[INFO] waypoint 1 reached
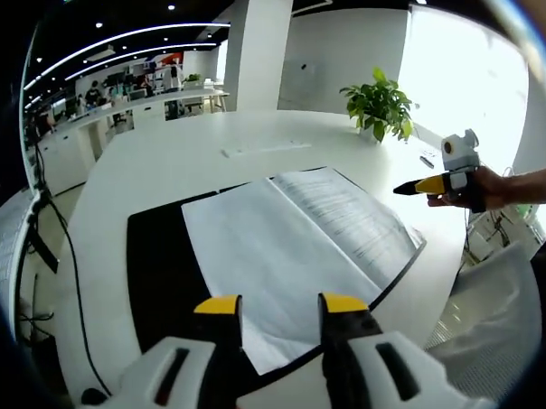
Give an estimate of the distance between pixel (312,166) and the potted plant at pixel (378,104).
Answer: 546 mm or so.
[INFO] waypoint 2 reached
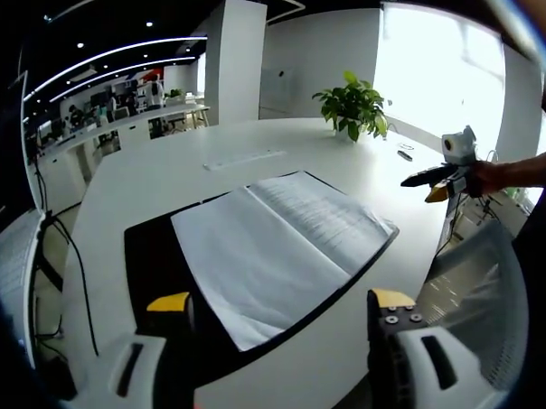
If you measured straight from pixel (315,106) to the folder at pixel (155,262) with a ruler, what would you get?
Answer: Estimated: 3061 mm.
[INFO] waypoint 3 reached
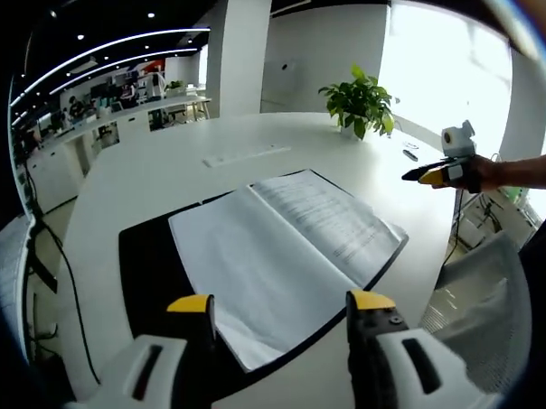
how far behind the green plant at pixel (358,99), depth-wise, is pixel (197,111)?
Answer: By about 2216 mm.
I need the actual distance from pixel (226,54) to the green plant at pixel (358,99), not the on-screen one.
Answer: It comes to 2322 mm.
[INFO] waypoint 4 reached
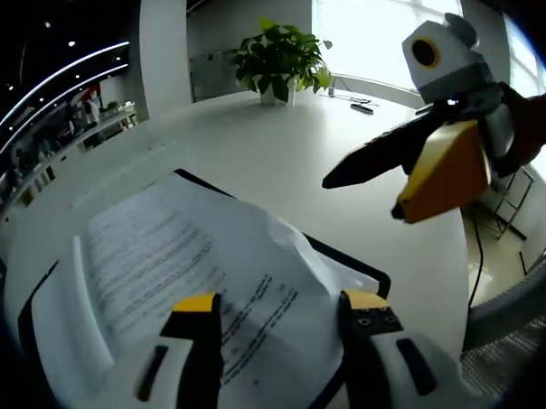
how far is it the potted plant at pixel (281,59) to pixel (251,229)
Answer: They're about 564 mm apart.
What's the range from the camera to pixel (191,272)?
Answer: Roughly 132 mm.
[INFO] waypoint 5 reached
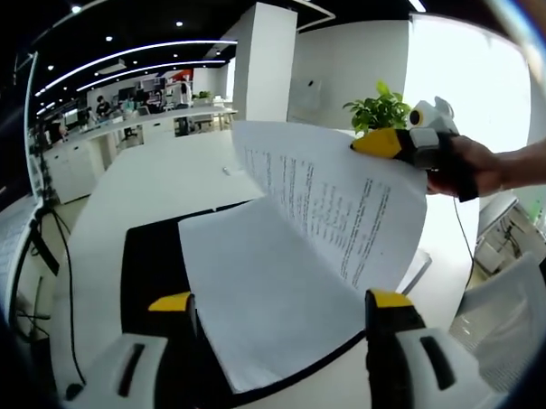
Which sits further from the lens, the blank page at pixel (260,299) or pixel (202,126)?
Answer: pixel (202,126)
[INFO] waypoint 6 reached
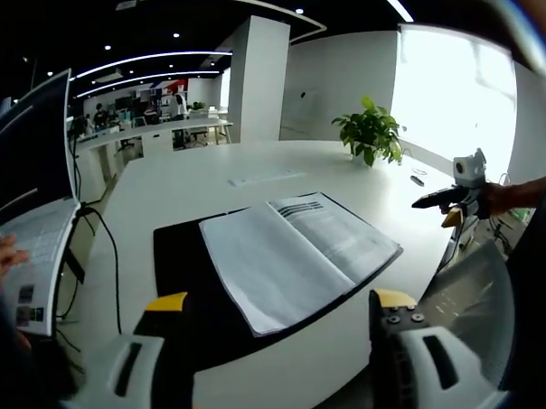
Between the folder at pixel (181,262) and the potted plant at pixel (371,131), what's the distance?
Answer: Roughly 938 mm.
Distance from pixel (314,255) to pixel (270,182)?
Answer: That's roughly 349 mm.
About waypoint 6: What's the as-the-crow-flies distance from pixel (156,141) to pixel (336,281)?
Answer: Roughly 2390 mm.
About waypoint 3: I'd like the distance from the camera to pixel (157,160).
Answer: Depth: 528 mm.
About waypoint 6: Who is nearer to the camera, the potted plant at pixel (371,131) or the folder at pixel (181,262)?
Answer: The folder is closest.
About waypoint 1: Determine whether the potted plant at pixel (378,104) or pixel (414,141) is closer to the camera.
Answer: Should be the potted plant at pixel (378,104).
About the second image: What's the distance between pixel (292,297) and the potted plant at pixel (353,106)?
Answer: About 858 mm.
